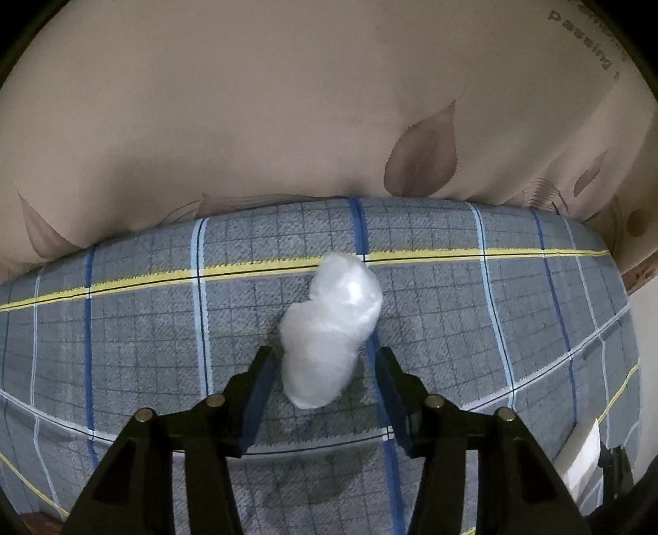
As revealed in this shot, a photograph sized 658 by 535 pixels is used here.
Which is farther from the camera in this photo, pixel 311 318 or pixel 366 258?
pixel 366 258

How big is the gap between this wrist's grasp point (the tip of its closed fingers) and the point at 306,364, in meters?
0.013

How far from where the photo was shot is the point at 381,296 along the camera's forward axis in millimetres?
138

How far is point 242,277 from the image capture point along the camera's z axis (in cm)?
14.6

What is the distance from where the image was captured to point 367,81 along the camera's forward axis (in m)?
0.081

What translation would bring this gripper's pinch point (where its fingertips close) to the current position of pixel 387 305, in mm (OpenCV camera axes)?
(39, -21, 23)

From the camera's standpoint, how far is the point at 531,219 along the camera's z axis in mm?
191

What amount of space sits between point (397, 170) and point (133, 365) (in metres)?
0.210

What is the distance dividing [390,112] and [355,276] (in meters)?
0.086

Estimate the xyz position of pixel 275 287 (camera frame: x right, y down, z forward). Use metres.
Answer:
(-0.029, 0.002, 0.147)

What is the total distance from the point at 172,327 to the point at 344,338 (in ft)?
0.344

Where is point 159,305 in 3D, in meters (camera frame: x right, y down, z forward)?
(-0.107, 0.014, 0.138)

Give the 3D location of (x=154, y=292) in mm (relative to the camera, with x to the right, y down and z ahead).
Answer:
(-112, 6, 139)

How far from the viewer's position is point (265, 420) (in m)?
0.125

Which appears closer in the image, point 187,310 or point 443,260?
point 187,310

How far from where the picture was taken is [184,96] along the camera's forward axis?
0.068 meters

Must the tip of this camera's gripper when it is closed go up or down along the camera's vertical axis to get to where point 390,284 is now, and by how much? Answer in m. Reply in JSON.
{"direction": "up", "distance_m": 0.034}

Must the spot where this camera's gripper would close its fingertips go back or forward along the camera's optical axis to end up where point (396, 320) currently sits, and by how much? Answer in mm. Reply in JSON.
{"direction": "forward", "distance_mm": 22}

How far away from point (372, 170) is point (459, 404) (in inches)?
6.19

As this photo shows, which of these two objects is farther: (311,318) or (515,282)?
(515,282)

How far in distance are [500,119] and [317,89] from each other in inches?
4.13

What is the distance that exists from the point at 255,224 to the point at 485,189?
0.538 ft

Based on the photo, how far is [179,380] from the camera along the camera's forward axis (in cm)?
12.7

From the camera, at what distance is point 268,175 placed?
123mm

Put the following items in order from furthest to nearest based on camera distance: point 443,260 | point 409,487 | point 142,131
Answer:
point 443,260, point 409,487, point 142,131

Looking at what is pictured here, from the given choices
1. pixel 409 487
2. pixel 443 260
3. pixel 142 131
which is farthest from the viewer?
pixel 443 260

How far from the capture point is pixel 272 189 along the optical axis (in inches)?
5.26
